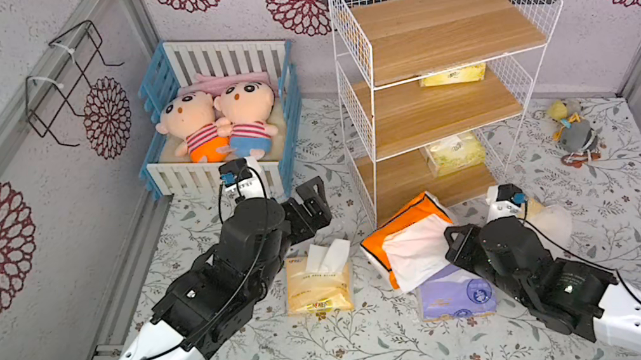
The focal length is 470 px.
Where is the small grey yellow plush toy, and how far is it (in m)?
(575, 135), 1.086 m
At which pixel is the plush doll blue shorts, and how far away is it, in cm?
(248, 108), 100.9 cm
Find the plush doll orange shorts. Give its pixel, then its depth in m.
(191, 118), 1.020 m
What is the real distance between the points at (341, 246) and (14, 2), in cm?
65.0
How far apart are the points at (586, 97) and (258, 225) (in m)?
1.020
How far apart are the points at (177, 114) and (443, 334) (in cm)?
70.3
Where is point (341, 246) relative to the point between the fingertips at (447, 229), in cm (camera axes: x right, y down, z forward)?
-18.4, 4.3, 6.5
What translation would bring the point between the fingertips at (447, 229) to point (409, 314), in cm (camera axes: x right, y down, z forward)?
-5.9, 17.6, 8.5
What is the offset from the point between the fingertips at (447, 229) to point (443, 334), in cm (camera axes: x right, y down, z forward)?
0.3, 20.5, 6.3
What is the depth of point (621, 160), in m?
1.113
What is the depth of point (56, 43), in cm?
80.1
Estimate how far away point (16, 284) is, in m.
0.733
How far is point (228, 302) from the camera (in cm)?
51.2
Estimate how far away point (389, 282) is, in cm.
77.4
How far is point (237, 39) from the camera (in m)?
1.150
